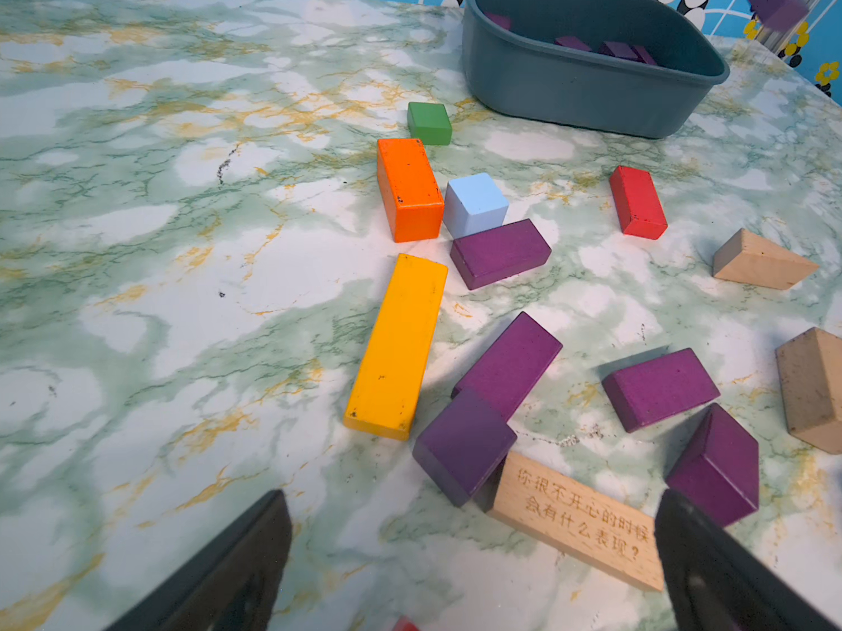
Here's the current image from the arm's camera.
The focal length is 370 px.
Looking at the image, is the long purple bar to the left or to the right of the gripper's fingertips?
(A) left (B) right
(B) right
In the camera's frame, what displacement brings the purple cube seen at (x=462, y=446) to where the long purple bar seen at (x=508, y=362) is? Give left/right, up/down and forward/back.
(A) 2.4 cm left, 2.5 cm up, 4.2 cm forward (B) 2.4 cm right, 2.5 cm down, 4.2 cm forward (C) 2.4 cm right, 2.5 cm up, 4.2 cm forward (D) 2.4 cm left, 2.5 cm down, 4.2 cm forward
(C) 2.4 cm right, 2.5 cm up, 4.2 cm forward
